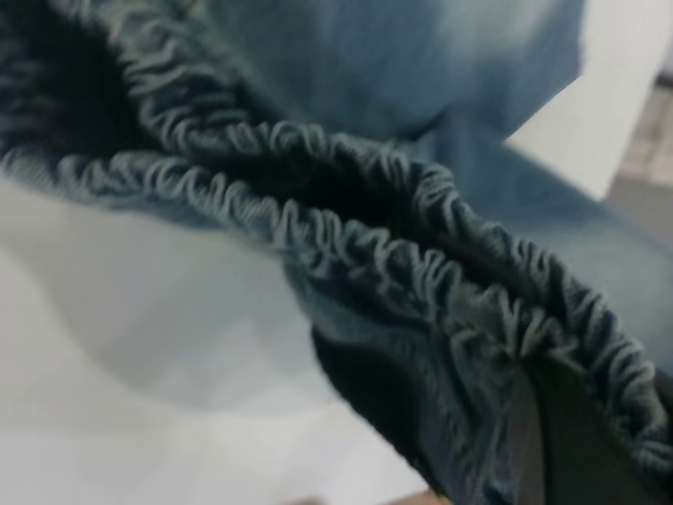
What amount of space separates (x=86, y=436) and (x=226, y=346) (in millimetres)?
81

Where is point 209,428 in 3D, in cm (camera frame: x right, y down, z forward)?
(-7.1, 8.9, 34.2)

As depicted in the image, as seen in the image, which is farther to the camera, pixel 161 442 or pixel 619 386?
pixel 161 442

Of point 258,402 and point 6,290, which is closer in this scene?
point 6,290

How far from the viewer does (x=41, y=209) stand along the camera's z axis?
0.228 meters

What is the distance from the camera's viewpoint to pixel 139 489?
1.025ft

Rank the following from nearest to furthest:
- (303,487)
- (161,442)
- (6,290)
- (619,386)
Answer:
1. (619,386)
2. (6,290)
3. (161,442)
4. (303,487)

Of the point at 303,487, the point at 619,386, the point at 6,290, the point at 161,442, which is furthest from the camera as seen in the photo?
the point at 303,487

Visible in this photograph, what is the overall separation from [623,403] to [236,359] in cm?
25.6

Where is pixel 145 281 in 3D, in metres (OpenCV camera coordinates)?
(-0.084, 0.009, 0.274)

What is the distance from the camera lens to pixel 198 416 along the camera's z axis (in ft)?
1.086

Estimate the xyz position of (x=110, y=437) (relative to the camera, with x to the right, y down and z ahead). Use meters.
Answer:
(-0.102, 0.078, 0.284)

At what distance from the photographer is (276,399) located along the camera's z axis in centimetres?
38.5

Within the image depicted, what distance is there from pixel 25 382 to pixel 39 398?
10mm

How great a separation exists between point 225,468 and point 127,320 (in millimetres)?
134

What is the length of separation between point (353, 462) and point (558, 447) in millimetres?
419

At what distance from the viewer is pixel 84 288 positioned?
0.823ft

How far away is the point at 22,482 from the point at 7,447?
0.026 metres

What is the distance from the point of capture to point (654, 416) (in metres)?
0.104

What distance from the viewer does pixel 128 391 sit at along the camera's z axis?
11.16 inches

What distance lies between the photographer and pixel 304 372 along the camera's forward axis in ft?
1.306

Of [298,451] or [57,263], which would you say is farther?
[298,451]

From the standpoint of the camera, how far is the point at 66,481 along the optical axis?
27.9 centimetres
